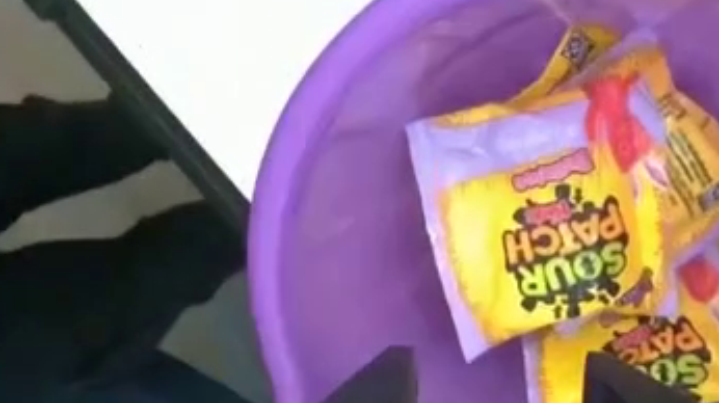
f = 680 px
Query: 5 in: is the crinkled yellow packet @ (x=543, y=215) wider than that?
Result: nope
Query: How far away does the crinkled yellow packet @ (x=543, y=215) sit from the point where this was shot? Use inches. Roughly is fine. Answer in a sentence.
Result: The camera's distance to the crinkled yellow packet @ (x=543, y=215) comes out to 8 in.
